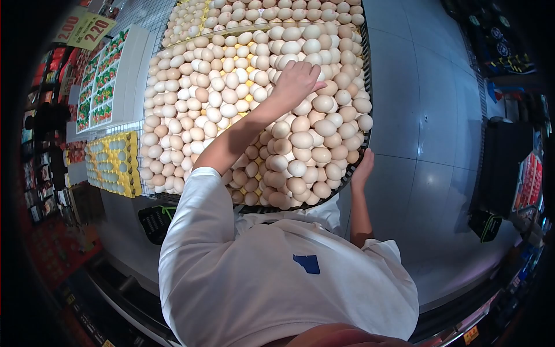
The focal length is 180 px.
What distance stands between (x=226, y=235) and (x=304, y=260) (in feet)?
0.444

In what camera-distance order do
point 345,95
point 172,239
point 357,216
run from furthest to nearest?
point 357,216 > point 345,95 > point 172,239

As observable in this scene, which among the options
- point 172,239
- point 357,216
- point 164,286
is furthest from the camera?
point 357,216

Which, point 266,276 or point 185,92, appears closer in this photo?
point 266,276

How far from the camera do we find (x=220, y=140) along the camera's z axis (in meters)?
0.337

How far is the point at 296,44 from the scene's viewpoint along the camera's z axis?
0.344 meters

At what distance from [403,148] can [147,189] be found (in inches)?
68.93

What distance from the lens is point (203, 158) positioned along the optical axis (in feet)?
1.128

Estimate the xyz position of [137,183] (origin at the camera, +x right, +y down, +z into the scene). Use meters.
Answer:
(-0.677, 0.027, 0.595)

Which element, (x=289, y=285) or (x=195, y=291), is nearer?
(x=195, y=291)

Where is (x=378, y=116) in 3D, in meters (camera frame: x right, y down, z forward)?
(0.710, -0.469, 1.166)

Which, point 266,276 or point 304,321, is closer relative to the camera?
point 304,321

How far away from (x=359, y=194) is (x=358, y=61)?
1.314 feet

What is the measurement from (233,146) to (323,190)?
0.890 feet

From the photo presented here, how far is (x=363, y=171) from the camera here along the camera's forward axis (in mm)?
442

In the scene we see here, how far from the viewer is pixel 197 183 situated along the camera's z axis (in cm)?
28.9

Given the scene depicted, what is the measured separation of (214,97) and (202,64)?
0.414 ft

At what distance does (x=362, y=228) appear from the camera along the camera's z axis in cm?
43.2

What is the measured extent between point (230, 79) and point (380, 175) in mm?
1465

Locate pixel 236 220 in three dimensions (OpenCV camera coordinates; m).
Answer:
(-0.157, 0.139, 0.543)

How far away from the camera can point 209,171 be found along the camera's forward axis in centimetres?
32.2

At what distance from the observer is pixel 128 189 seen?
20.76 inches

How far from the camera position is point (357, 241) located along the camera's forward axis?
0.425 m
